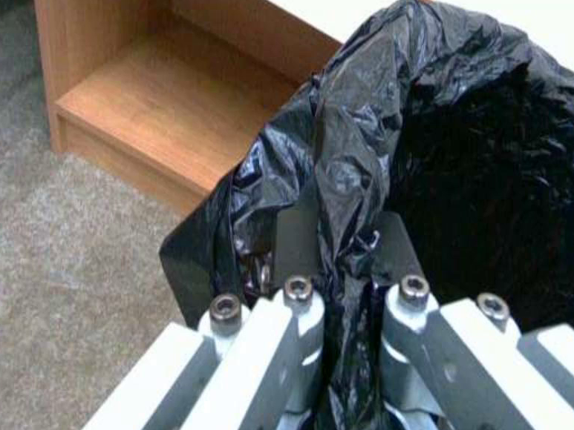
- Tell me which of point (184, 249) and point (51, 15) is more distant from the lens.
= point (51, 15)
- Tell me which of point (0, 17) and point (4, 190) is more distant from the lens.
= point (0, 17)
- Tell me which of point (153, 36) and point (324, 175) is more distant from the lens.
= point (153, 36)
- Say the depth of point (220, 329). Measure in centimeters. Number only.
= 9
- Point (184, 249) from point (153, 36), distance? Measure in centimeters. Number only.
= 57
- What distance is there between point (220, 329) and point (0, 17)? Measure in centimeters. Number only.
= 77
